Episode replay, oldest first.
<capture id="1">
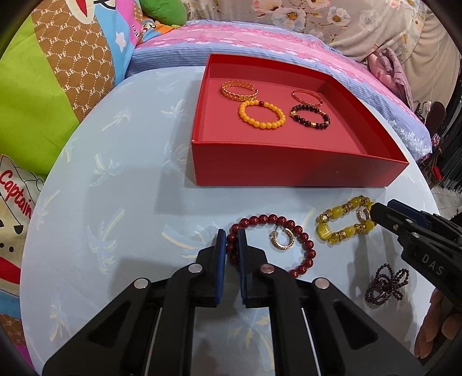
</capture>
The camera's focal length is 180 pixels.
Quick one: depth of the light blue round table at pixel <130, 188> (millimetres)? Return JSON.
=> {"estimate_mm": 140}
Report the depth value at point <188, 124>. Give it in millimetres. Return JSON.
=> {"estimate_mm": 193}
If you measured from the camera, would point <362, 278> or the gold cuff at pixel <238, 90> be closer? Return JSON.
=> {"estimate": "point <362, 278>"}
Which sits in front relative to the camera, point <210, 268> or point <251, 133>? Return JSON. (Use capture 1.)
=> {"estimate": "point <210, 268>"}
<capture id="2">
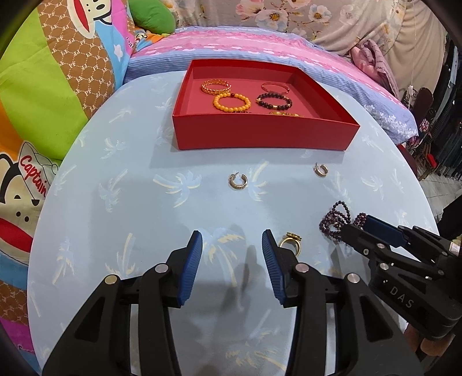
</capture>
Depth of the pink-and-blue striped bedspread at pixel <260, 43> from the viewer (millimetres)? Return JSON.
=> {"estimate_mm": 552}
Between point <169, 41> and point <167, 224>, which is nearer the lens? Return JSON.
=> {"estimate": "point <167, 224>"}
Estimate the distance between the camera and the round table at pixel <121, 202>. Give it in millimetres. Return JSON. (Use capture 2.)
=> {"estimate_mm": 158}
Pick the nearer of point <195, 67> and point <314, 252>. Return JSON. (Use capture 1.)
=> {"estimate": "point <314, 252>"}
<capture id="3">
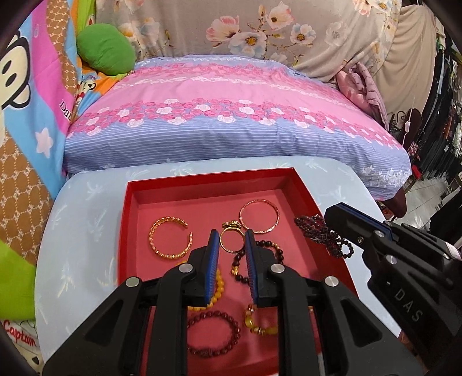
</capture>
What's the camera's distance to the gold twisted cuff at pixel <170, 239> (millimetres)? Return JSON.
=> {"estimate_mm": 211}
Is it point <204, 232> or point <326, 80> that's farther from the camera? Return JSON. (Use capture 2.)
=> {"estimate": "point <326, 80>"}
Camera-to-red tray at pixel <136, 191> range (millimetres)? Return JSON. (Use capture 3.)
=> {"estimate_mm": 215}
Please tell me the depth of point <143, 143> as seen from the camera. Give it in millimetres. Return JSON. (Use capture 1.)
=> {"estimate_mm": 171}
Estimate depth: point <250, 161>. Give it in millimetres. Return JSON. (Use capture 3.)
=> {"estimate_mm": 330}
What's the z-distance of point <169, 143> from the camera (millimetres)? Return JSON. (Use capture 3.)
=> {"estimate_mm": 320}
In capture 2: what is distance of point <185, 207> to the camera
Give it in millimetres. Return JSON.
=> {"estimate_mm": 163}
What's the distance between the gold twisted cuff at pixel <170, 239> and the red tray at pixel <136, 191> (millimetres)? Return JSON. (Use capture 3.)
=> {"estimate_mm": 79}
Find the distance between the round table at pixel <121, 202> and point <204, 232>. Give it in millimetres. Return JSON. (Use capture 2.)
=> {"estimate_mm": 93}
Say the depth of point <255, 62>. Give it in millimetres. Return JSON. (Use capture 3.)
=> {"estimate_mm": 804}
